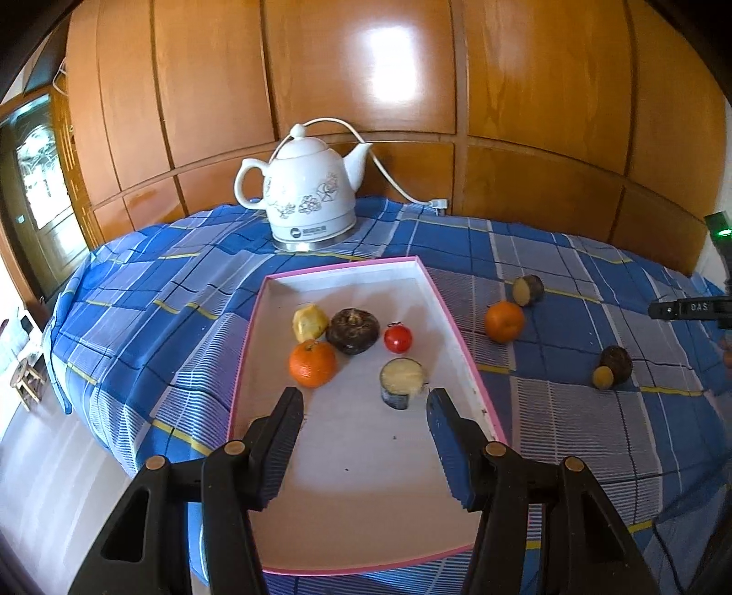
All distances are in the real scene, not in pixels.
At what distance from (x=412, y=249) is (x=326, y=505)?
34.5cm

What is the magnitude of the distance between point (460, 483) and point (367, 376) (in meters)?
0.18

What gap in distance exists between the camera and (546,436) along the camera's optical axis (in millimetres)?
182

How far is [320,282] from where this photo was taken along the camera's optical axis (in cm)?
33.9

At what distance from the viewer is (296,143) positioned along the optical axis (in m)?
0.36

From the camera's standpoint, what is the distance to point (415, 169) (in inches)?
19.67

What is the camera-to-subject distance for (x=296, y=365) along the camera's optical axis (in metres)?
0.22

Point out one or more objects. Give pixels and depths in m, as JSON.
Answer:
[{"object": "small red tomato", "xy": [397, 337], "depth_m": 0.247}, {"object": "blue plaid tablecloth", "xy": [152, 311], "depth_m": 0.329}, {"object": "orange", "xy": [313, 362], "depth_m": 0.219}, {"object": "yellow peeled fruit", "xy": [310, 322], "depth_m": 0.259}, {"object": "wood-panel wall", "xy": [412, 91], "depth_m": 0.390}, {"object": "pink-rimmed tray", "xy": [457, 341], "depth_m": 0.231}]

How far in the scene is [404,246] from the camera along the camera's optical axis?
1.334 feet

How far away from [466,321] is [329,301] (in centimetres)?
15.8

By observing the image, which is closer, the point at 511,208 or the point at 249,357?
the point at 249,357

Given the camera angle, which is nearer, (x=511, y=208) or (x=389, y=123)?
(x=389, y=123)

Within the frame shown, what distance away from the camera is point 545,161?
401 mm

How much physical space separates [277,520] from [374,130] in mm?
603

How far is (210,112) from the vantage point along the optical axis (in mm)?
476

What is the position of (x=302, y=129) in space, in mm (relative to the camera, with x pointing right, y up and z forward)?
(-95, 294, 358)

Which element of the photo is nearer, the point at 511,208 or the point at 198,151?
the point at 511,208

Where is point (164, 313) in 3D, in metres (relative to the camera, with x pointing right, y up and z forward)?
(-0.287, 0.008, 0.333)
